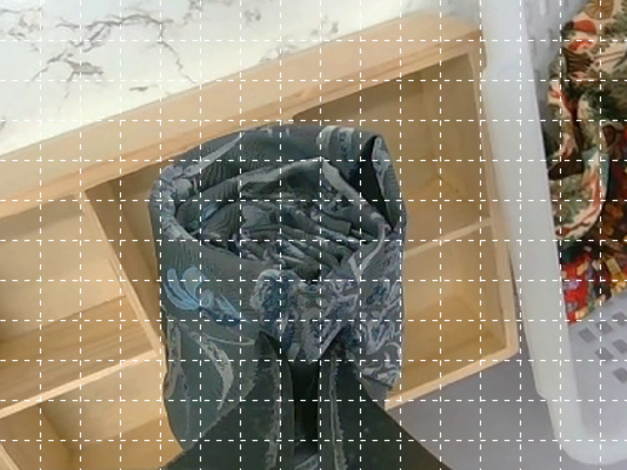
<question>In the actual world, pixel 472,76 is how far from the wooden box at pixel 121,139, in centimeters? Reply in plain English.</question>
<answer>Measured in 3D, the distance from pixel 472,76 to the wooden box at pixel 121,139 is 13.3 centimeters.</answer>
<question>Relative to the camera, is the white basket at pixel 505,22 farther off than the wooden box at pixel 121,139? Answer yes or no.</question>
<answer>no</answer>
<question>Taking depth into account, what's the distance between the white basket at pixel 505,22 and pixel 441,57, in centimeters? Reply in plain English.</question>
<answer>The direct distance between the white basket at pixel 505,22 and pixel 441,57 works out to 5.7 centimeters.</answer>
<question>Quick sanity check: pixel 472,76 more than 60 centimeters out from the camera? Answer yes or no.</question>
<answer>no</answer>
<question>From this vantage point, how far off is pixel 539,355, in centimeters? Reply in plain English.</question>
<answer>From the viewpoint of this photo, pixel 539,355 is 25.0 centimeters away.</answer>
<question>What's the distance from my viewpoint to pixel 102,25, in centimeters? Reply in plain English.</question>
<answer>From the viewpoint of this photo, pixel 102,25 is 25.5 centimeters away.</answer>
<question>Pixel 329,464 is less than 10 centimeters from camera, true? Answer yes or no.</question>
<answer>yes</answer>
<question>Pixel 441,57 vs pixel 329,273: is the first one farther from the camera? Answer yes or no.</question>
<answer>yes</answer>
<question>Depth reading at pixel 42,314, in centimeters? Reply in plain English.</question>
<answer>In camera coordinates, pixel 42,314 has a depth of 29.1 centimeters.</answer>
